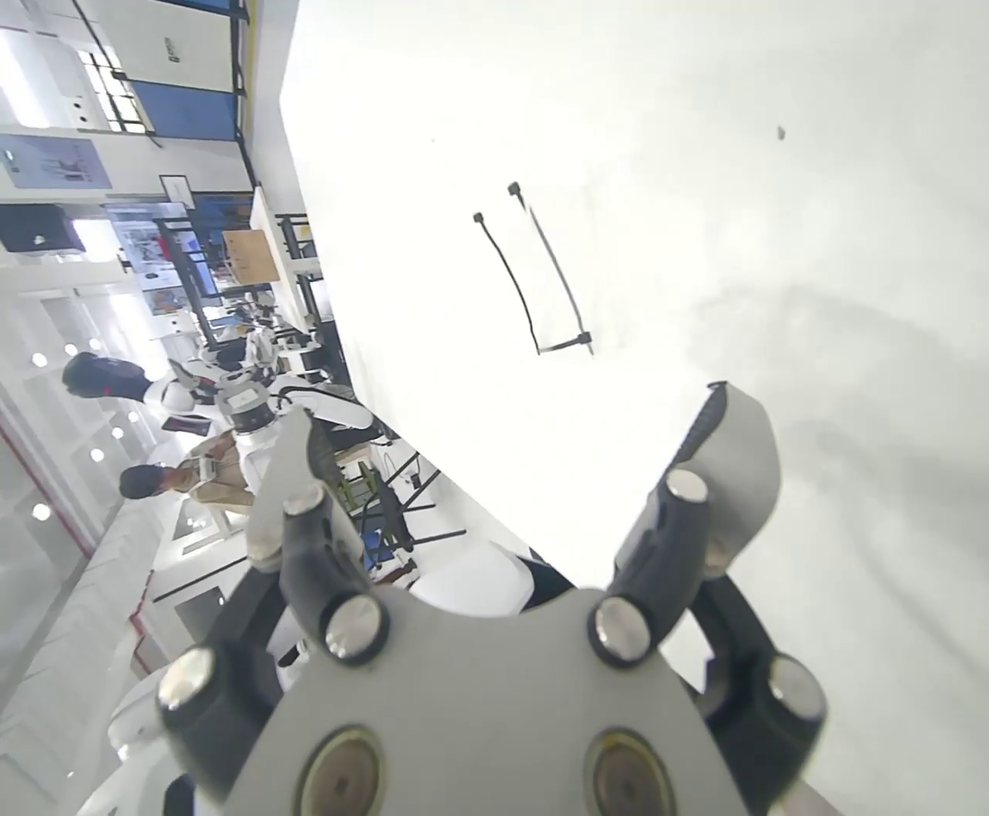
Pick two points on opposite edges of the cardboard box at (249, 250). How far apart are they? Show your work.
Physical size: about 22.9 cm
Edges: (244, 230), (257, 282)
Apparent size = sqrt((257 - 244)^2 + (282 - 230)^2) = 54 px
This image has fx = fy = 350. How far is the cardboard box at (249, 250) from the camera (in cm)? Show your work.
Distance from the camera = focal length * physical size / apparent size = 350 * 22.9 / 54 = 148.4 cm
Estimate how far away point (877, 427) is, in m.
0.119
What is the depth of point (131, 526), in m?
4.273
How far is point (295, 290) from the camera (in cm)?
153.0
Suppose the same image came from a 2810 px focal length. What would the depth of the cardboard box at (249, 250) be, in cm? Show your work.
Distance from the camera = focal length * physical size / apparent size = 2810 * 22.9 / 54 = 1191.6 cm
